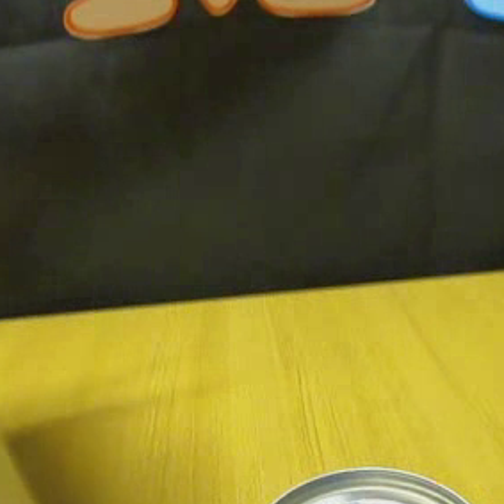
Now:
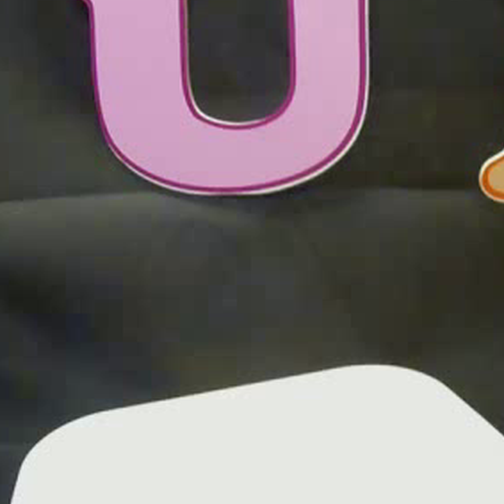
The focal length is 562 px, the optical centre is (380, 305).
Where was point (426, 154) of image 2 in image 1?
[30, 18]
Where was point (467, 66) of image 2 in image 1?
out of view
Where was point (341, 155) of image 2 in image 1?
out of view
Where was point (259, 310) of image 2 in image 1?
out of view
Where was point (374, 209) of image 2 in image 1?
out of view
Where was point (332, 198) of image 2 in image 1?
out of view
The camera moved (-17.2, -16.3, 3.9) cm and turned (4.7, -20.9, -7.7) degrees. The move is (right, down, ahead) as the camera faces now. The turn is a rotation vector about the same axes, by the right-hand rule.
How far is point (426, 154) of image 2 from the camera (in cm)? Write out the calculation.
Match in image 1: (30, 18)
Lens distortion: too large to triangulate
Depth by eye: about 48.4 cm
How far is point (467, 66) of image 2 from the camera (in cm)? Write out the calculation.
Match in image 1: out of view, so can't triangulate
Depth by eye: about 44.3 cm
